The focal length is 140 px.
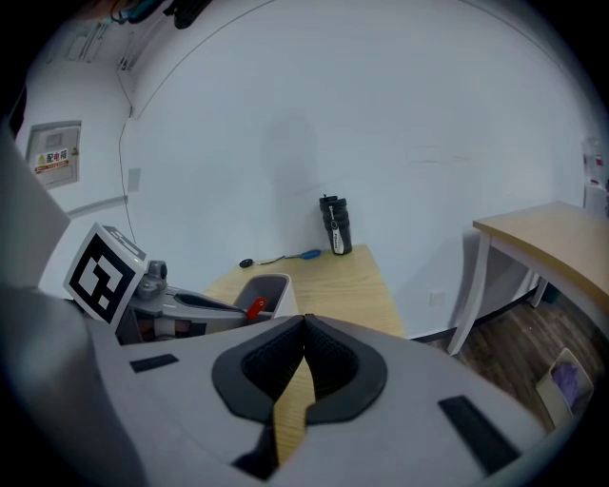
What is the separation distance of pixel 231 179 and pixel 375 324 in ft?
2.150

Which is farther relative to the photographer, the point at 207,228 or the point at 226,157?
the point at 207,228

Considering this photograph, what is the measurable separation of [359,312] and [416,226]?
1.349 ft

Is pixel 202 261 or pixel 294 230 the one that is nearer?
pixel 294 230

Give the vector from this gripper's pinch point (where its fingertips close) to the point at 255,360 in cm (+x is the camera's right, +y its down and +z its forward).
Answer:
(-1.7, 0.3, -5.0)

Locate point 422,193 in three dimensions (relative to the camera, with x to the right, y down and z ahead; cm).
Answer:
(39.5, -17.0, 39.8)

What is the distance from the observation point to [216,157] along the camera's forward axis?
50.3 centimetres

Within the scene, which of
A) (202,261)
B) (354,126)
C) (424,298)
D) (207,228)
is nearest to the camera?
(354,126)

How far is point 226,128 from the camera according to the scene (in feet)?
1.483

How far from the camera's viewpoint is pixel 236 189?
1.757 feet

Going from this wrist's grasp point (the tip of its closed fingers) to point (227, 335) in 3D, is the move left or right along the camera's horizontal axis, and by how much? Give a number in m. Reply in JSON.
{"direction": "left", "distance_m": 0.037}

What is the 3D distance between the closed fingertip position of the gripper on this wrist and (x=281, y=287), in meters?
0.136

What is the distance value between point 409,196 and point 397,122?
0.830 feet

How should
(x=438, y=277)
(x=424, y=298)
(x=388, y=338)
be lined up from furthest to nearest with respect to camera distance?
(x=424, y=298) → (x=438, y=277) → (x=388, y=338)

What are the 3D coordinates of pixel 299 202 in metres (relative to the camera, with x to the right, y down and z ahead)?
(-0.024, -0.148, 0.503)

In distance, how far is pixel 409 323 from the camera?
22.87 inches

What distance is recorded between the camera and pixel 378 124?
35.6 cm

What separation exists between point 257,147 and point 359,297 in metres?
0.576

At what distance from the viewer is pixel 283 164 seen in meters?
0.468

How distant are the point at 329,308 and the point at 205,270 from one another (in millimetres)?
809

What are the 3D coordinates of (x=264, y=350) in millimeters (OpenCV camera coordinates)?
(-21, 54, 62)

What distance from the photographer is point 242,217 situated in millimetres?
572

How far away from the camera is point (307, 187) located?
48.0 centimetres

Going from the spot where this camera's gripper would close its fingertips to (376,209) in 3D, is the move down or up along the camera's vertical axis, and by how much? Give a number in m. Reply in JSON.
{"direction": "up", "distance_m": 0.168}

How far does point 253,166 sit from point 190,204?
0.423 meters

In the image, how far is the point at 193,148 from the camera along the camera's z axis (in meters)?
0.507

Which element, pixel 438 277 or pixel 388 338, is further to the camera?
pixel 438 277
